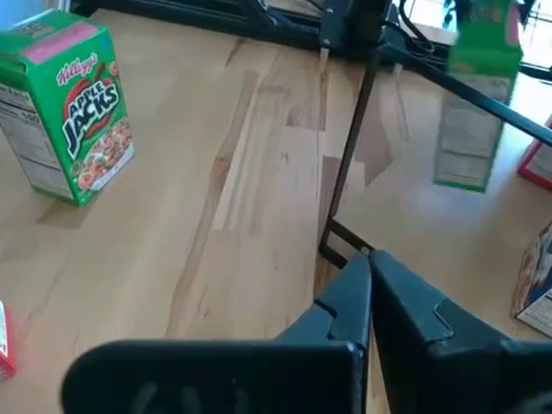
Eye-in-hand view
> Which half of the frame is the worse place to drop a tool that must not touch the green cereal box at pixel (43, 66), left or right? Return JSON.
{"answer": "left"}
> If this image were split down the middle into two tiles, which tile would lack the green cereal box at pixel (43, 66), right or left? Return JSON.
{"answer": "right"}
